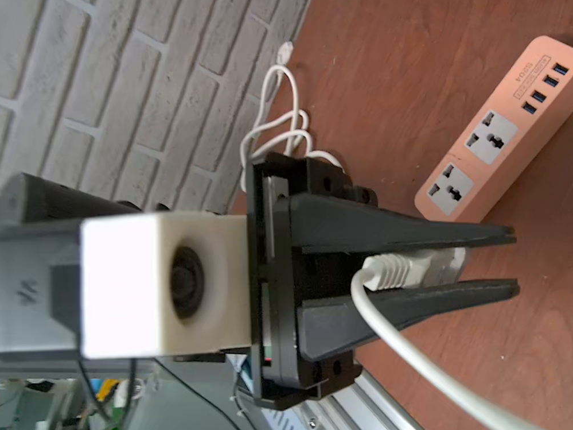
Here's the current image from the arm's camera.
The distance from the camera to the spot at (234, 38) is 67.3 cm.
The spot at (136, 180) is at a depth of 67.7 cm.
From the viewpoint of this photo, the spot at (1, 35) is 56.1 cm away.
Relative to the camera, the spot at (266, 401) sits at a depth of 16.5 cm.
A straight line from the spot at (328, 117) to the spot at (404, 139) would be 14.6 cm long.
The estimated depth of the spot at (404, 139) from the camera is 40.9 cm.
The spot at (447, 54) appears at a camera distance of 38.6 cm.
